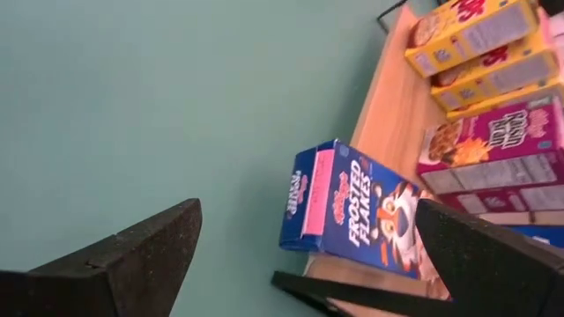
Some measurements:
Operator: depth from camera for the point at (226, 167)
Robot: 23.2 cm.
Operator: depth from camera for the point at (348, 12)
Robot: 38.3 cm.
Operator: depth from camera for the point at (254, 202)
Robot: 24.2 cm.
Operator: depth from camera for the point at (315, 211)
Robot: 16.7 cm.
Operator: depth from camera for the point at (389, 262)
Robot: 18.8 cm.
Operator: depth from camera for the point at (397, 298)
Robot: 14.5 cm.
